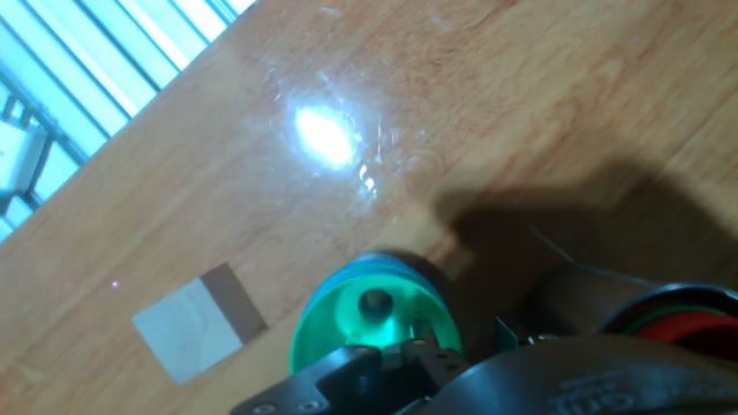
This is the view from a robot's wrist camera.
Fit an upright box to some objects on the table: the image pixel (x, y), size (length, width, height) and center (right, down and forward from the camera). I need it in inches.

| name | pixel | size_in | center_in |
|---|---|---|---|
| wooden block | [204, 322] | [2.1, 1.9, 2.0] | [-4.0, 2.8, 13.1] |

